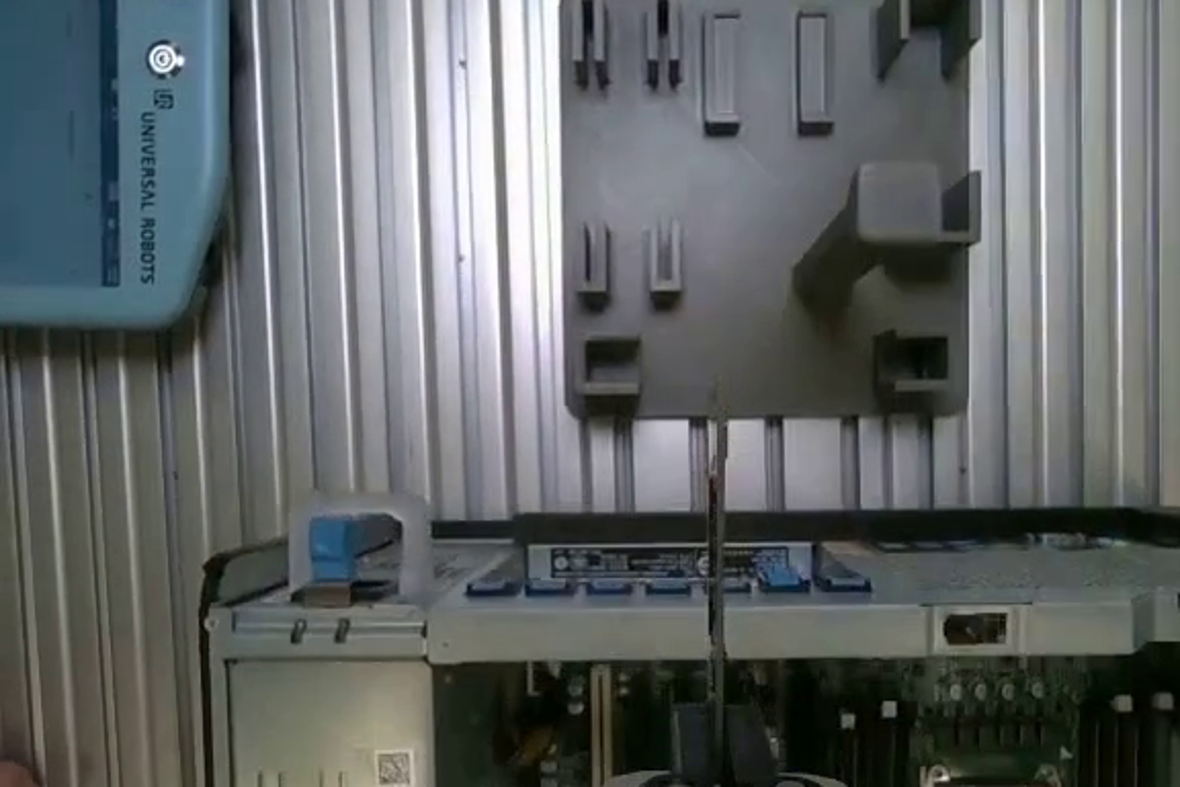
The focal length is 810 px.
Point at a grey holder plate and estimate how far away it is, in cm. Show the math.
Position in the image: (771, 195)
Edge pixels: (564, 198), (978, 198)
Apparent span = 978 − 564 = 414 px
Actual span ≈ 19.9 cm
Distance from the camera = focal length × actual span ÷ apparent span = 810 × 19.9 ÷ 414 = 38.9 cm
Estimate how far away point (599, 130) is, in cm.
40.6
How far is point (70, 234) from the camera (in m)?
0.38
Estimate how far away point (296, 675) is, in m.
0.26
